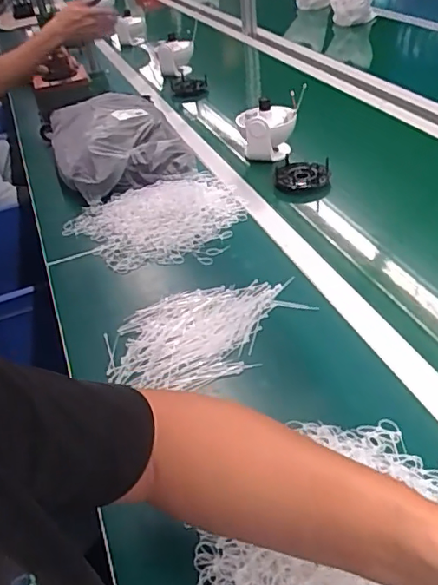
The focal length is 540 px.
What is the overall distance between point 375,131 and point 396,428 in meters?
0.731

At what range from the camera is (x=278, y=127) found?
3.347ft

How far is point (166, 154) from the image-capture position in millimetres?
1019

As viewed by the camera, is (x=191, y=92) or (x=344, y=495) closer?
(x=344, y=495)

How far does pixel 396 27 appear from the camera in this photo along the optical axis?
1.928 m

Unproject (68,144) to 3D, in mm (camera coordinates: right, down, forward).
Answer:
(-299, -295, 1052)

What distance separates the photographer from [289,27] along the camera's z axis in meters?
2.152

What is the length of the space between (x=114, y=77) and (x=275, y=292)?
107.5cm

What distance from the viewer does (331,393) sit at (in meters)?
0.607

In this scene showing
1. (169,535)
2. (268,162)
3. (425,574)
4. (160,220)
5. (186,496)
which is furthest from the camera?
(268,162)

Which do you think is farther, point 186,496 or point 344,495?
point 186,496

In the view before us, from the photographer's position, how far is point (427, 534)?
1.048ft

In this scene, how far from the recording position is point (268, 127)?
3.313 ft

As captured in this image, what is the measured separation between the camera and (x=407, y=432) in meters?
0.550

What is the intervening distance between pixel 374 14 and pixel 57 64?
1.116 meters

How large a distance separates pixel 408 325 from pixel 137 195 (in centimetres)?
50.8

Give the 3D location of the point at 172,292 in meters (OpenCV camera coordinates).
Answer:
(-0.067, 0.000, 0.765)

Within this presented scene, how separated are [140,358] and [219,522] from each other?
11.85 inches

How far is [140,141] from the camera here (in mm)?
1023

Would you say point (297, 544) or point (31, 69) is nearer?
point (297, 544)

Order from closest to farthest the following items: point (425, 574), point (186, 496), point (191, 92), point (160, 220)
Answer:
point (425, 574) < point (186, 496) < point (160, 220) < point (191, 92)

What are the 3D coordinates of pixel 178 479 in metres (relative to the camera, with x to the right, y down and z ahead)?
(-0.030, 0.136, 0.397)

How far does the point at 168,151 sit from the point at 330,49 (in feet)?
3.851
